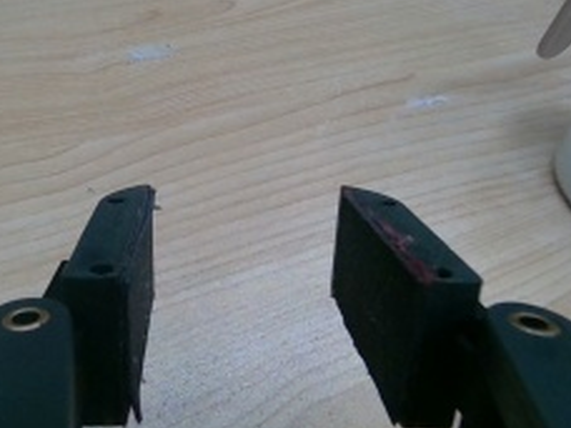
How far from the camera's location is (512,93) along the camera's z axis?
0.860 feet

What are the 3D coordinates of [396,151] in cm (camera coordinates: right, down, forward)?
(4.2, -2.5, 22.1)

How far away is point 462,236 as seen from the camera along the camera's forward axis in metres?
0.194

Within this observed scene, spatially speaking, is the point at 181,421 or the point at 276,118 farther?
the point at 276,118

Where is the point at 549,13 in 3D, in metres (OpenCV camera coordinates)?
(0.146, -0.113, 0.329)

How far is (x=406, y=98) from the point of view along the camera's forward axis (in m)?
0.247

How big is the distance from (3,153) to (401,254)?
0.160 meters

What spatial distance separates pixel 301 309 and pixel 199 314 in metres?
0.030

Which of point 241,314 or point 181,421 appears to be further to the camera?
point 241,314

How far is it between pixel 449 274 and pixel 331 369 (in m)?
0.080

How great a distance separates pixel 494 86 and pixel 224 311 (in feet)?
0.584

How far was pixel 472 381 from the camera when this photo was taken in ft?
0.246

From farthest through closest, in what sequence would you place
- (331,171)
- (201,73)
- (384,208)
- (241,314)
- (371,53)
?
(371,53) → (201,73) → (331,171) → (241,314) → (384,208)

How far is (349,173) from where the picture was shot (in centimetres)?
20.7

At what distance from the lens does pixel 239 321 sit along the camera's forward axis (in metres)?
0.155

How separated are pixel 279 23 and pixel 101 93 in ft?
0.353

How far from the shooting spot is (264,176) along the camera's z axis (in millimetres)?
199

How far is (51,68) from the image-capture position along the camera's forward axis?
226 millimetres

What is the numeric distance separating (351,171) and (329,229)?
3.2cm

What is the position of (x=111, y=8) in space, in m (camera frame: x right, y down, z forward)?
(-0.090, -0.107, 0.270)

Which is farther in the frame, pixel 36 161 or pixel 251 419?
pixel 36 161

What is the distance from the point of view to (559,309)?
7.00 inches

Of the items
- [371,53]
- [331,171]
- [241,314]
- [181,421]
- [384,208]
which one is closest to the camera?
[384,208]
